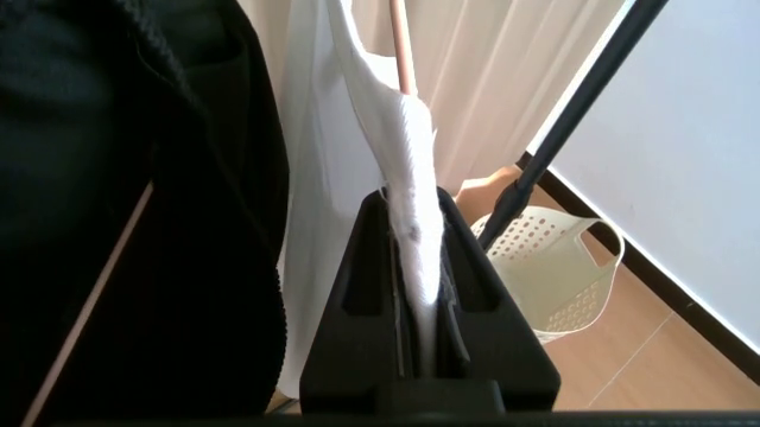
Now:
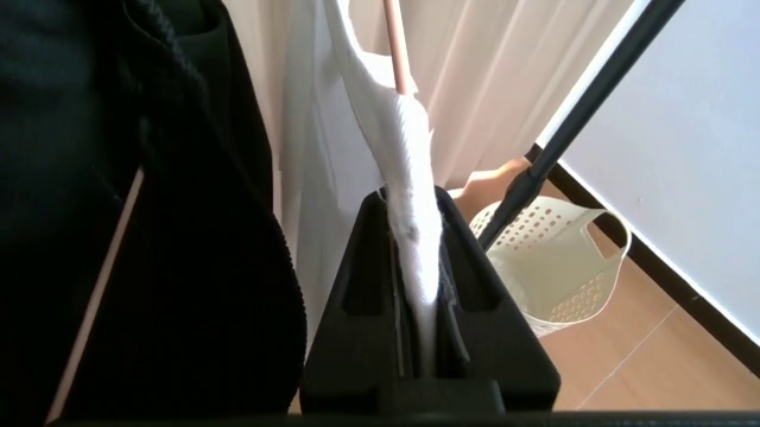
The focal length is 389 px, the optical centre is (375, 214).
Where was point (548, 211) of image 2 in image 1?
[541, 221]
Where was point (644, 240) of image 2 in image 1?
[637, 247]
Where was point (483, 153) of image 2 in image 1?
[477, 164]
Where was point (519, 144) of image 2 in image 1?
[510, 150]
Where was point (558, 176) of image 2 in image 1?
[550, 184]
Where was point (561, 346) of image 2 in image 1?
[558, 356]
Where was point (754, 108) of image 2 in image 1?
[739, 117]
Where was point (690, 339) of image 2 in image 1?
[687, 346]
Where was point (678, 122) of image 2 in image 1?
[667, 131]
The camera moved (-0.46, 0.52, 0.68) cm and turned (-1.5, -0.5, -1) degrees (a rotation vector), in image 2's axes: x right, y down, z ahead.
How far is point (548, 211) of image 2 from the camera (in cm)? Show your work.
Match in image 1: (541, 221)
Lens distortion: small
Corrected for the turn = (541, 221) rotated by (1.5, 0.5, 1) degrees = (545, 214)
Disparity in x = 545 - 548 = -3 px, too small to triangulate
Depth by eye ≈ 113.4 cm
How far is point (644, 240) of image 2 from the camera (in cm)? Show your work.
Match in image 1: (637, 247)
Lens distortion: small
Corrected for the turn = (637, 247) rotated by (1.5, 0.5, 1) degrees = (641, 242)
Disparity in x = 641 - 644 = -3 px, too small to triangulate
Depth by eye ≈ 131.2 cm
